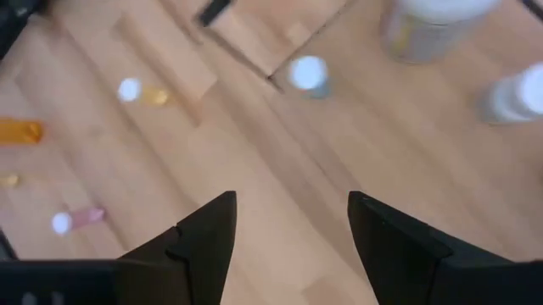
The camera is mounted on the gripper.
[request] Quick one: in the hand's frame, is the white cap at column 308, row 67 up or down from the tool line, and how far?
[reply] up by 4.5 centimeters
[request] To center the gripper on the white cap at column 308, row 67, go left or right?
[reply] right
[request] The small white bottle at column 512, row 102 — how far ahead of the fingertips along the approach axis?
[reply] 9.3 centimeters
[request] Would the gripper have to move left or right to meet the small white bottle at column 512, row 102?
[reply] right
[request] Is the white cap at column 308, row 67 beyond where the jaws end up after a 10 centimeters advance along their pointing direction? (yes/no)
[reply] yes
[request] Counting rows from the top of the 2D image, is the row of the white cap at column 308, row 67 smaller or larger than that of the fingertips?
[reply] smaller
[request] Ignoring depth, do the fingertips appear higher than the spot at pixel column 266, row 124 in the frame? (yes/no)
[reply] no
